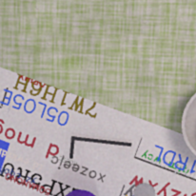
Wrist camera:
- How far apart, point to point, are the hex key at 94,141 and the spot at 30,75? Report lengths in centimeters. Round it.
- roughly 10 cm
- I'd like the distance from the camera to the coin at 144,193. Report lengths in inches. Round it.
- 15 in from the camera.
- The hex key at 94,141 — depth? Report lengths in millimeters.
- The hex key at 94,141 sits about 389 mm away.
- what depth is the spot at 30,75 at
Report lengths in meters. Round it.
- The depth is 0.39 m.
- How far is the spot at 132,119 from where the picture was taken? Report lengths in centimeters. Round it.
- It's about 39 cm away.
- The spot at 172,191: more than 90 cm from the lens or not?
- no
